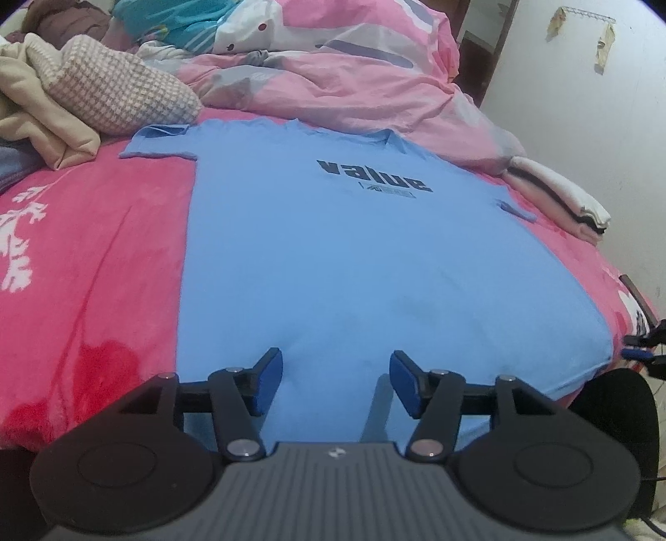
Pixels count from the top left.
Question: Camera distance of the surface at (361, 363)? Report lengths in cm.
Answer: Close to 17.1 centimetres.

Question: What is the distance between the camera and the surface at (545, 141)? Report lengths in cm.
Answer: That's 144.4 centimetres.

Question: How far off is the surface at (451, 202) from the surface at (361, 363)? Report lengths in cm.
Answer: I'd say 34.3 centimetres.

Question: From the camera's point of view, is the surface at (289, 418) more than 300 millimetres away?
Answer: nope

